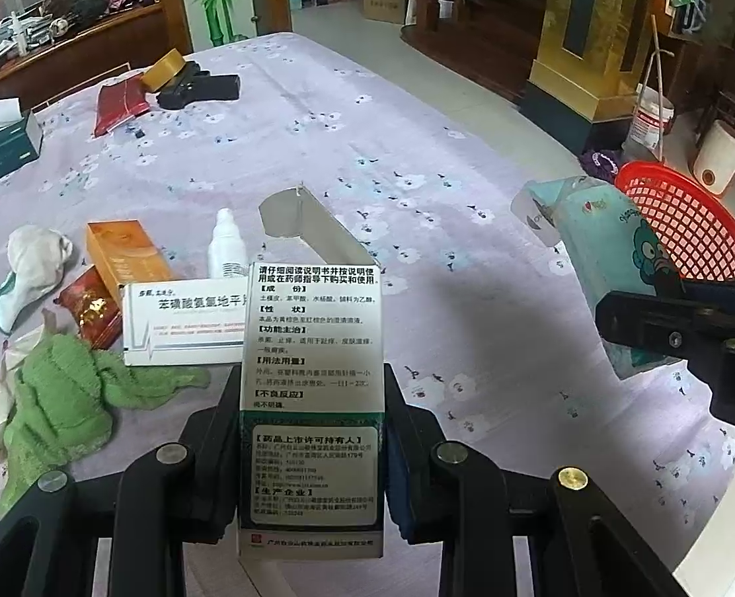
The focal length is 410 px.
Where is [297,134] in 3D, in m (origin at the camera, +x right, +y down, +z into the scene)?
(-0.072, -0.175, 0.404)

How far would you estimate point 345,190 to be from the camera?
346mm

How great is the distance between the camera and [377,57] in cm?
242.0

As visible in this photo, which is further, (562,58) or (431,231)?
(562,58)

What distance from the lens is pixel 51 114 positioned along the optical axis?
18.11 inches

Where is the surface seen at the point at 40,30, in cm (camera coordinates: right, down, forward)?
(-67.1, -56.4, 50.0)

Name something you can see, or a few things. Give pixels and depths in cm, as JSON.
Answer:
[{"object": "orange box", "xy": [123, 254], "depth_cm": 24.6}, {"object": "white flat box", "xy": [182, 323], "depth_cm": 22.2}, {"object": "purple flowered tablecloth", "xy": [348, 149], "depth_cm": 38.5}, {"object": "white bottle", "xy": [229, 244], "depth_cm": 27.1}, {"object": "open white medicine box", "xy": [312, 359], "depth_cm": 9.4}, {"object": "crumpled white cloth", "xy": [34, 259], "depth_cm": 23.8}]

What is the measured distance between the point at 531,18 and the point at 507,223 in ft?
9.231

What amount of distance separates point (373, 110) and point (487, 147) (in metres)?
0.139

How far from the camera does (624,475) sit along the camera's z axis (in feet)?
0.645

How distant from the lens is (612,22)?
1.232 metres

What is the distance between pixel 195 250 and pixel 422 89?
2202 millimetres

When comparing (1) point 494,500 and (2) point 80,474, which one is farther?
(2) point 80,474

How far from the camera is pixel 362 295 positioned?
100mm

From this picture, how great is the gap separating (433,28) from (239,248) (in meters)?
3.136

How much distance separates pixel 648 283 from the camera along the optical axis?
0.405 ft

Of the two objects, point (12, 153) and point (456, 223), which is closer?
point (456, 223)

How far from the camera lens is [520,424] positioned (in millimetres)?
224
